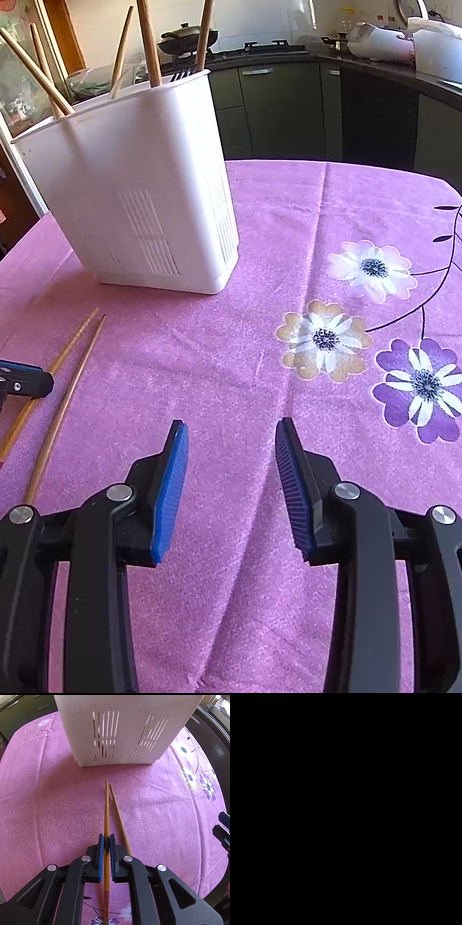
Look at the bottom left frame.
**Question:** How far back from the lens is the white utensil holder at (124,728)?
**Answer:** It's roughly 9.0 cm from the lens.

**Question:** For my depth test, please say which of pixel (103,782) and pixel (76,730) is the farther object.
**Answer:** pixel (103,782)

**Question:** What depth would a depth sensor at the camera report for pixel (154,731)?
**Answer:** Maybe 9.3 cm.

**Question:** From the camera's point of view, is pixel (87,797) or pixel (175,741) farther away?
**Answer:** Pixel (175,741) is further away.

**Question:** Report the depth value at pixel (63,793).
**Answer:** Looks like 14.3 cm.

